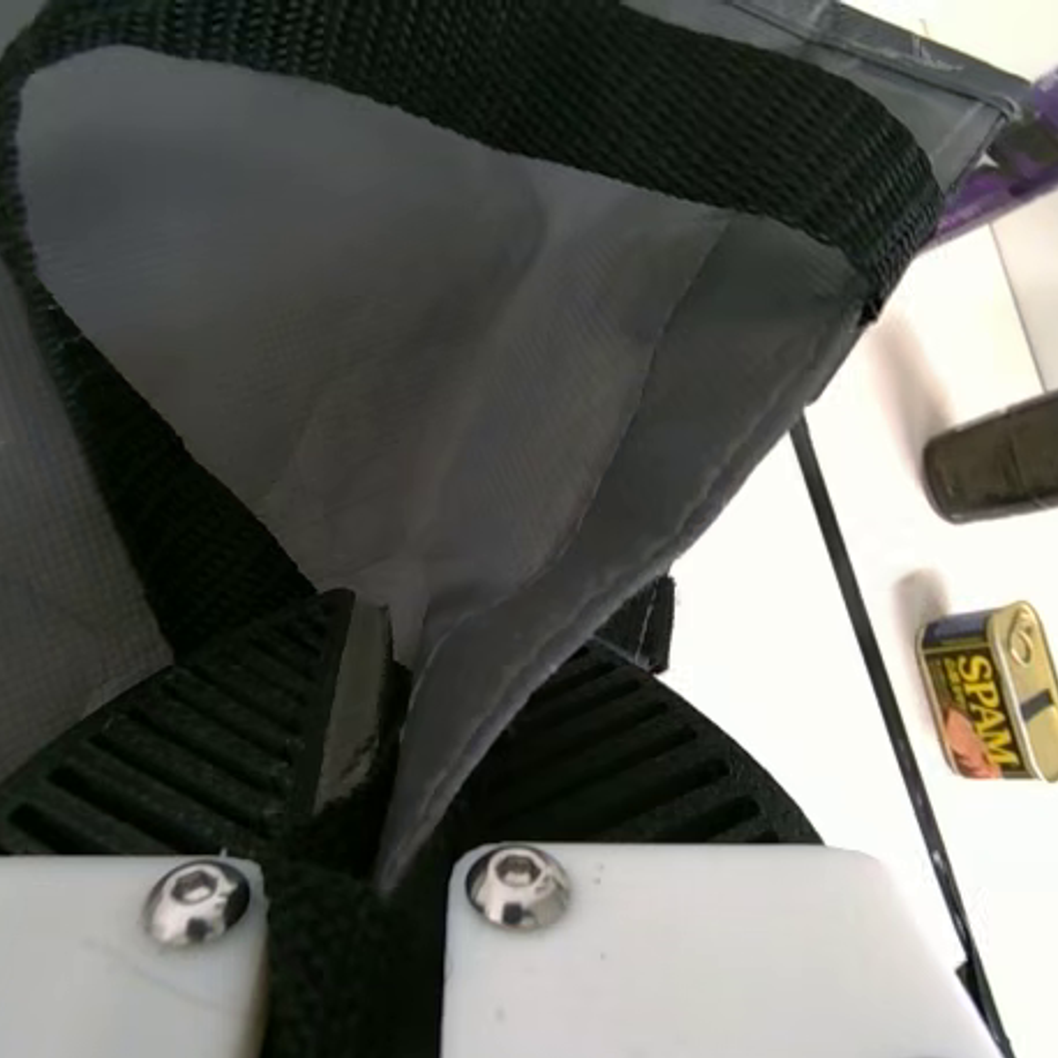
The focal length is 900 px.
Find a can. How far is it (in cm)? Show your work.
Location: (992, 682)
Edge pixels: (971, 612), (1018, 776)
Size in the image = sqrt((1018 - 971)^2 + (776 - 612)^2) = 171 px
Real size: about 9.2 cm
Distance = focal length * real size / size in the image = 900 * 9.2 / 171 = 48.4 cm
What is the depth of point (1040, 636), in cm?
50.5
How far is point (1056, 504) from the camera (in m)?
0.504
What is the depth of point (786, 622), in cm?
46.4
